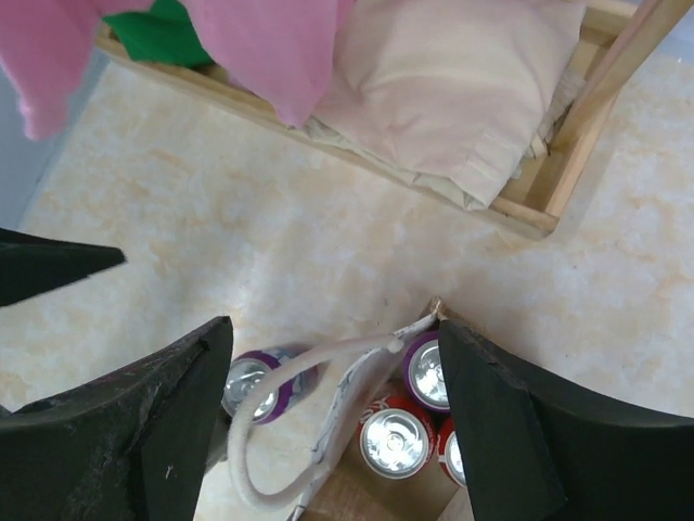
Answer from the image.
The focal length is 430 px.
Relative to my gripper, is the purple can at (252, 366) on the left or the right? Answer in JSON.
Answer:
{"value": "left"}
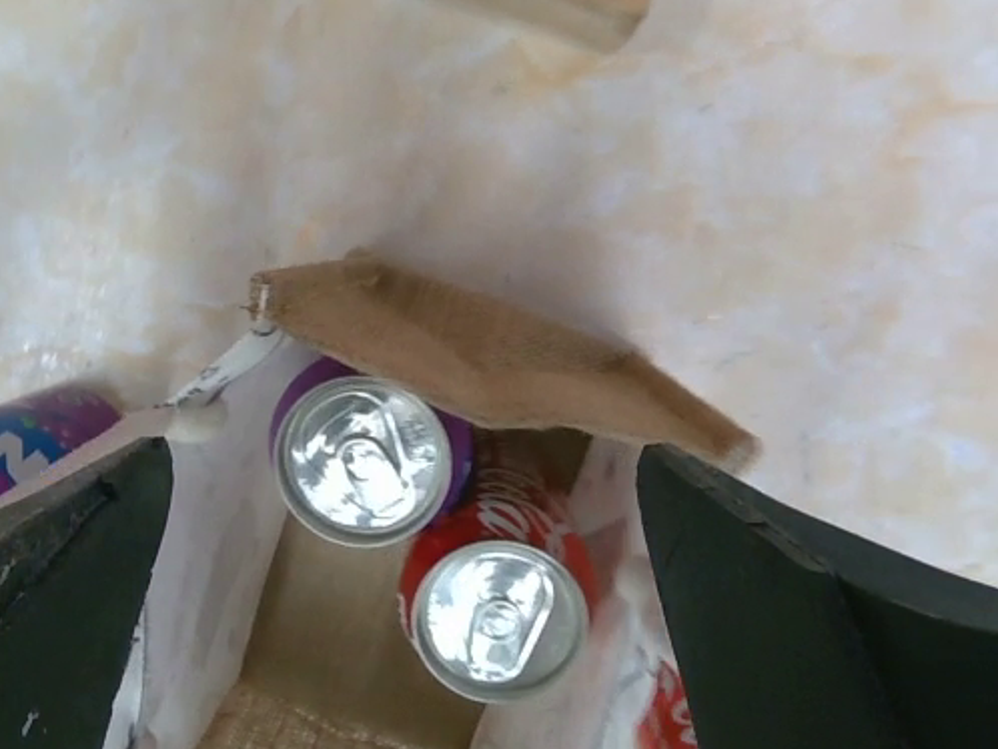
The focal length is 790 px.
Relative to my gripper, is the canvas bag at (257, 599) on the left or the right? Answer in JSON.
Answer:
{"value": "left"}
